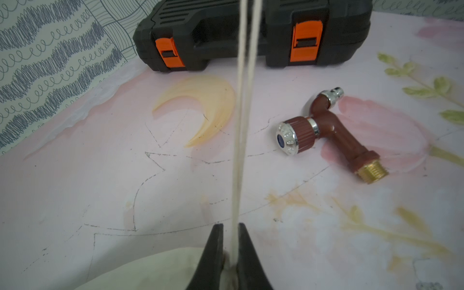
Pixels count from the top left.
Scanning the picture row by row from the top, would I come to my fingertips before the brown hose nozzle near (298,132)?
no
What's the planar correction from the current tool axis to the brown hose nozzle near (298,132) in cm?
7.3 cm right; 1.9 cm up
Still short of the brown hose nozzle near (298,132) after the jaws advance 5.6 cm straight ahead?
yes
